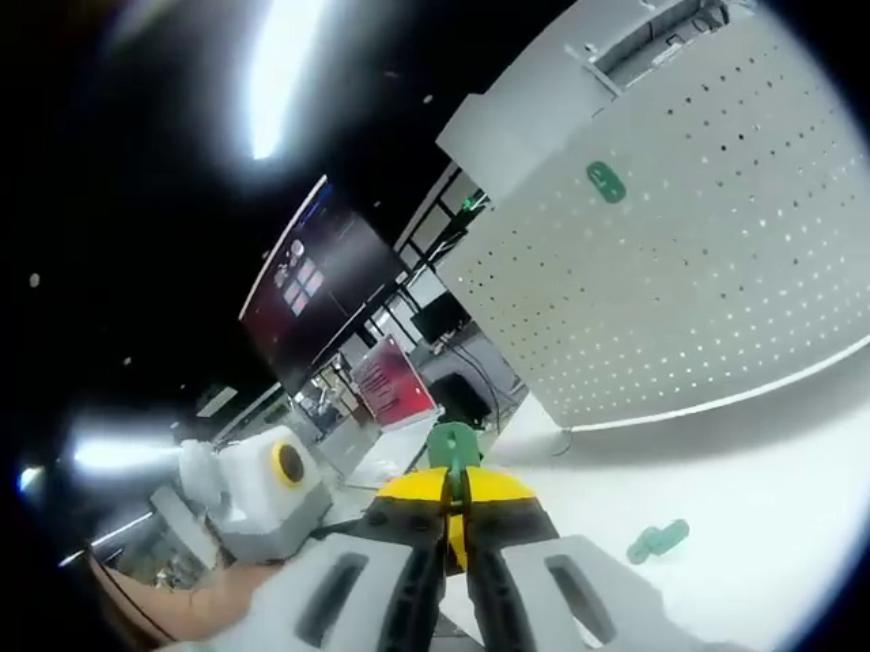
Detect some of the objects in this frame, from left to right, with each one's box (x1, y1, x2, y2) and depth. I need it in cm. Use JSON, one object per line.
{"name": "large black monitor", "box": [239, 177, 401, 394], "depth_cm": 65.3}
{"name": "small black monitor", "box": [412, 292, 470, 344], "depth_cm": 309.3}
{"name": "black office chair", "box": [428, 374, 492, 428], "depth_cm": 260.7}

